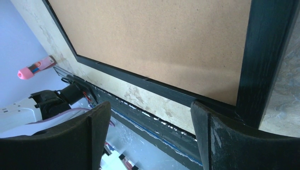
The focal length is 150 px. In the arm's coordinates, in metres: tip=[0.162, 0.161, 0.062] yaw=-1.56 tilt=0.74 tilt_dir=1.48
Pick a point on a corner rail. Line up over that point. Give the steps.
Corner rail: at (268, 53)
Where the gripper would land: (179, 78)
Gap right in the image ≈ 0.062 m
Gap up in the image ≈ 0.065 m
Image right, in the arm's axes = (cos(yaw), sin(yaw)) = (cos(-1.56), sin(-1.56)) = (0.011, -1.000)
Image up, in the arm's axes = (-sin(yaw), cos(yaw)) = (1.000, 0.011)
Move = gap right * image right + gap up * image up = 0.062 * (0.011, -1.000) + 0.065 * (1.000, 0.011) = (0.066, -0.061) m
New position = tip + move = (0.162, 0.161) + (0.066, -0.061) = (0.228, 0.100) m
Distance to move = sqrt(0.066^2 + (-0.061)^2) = 0.090 m
Already lined up (within 0.02 m)? 0.090 >= 0.02, so no
